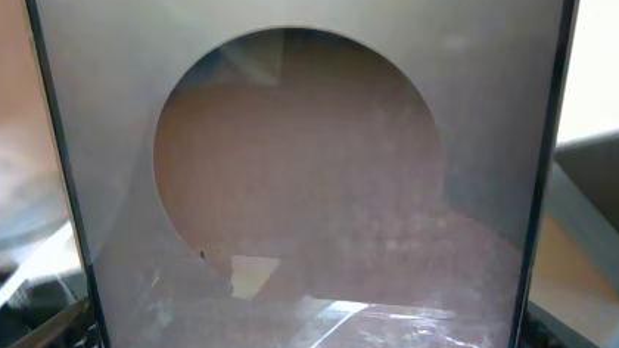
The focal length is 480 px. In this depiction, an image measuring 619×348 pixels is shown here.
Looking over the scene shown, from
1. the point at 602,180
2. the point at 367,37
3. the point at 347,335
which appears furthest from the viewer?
the point at 602,180

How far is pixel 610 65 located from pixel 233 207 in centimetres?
58.0

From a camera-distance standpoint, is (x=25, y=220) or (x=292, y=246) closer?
(x=292, y=246)

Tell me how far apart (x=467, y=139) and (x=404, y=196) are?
0.014 m

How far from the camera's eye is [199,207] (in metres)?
0.083

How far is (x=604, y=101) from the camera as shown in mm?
580

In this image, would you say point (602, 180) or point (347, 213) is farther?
point (602, 180)

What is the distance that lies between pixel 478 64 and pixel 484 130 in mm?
10

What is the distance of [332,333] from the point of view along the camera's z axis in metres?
0.091

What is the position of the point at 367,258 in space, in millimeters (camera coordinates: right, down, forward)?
(10, 15, 84)

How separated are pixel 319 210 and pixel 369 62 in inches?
1.03

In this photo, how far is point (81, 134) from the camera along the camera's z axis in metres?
0.078

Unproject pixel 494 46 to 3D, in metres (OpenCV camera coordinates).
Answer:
(0.026, -0.018, 0.067)

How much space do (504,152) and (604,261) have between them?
112.1 cm

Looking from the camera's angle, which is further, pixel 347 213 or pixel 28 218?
pixel 28 218

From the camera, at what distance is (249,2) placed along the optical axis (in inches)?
2.69

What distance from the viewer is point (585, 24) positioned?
1.686ft

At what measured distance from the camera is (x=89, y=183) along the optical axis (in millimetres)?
81

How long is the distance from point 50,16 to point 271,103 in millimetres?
35

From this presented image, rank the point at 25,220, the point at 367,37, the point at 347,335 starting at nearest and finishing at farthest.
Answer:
the point at 367,37 → the point at 347,335 → the point at 25,220

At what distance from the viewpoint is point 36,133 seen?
39.8 cm

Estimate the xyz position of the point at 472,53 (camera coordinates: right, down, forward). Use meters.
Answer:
(0.023, -0.017, 0.068)

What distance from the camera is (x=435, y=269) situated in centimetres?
8.3
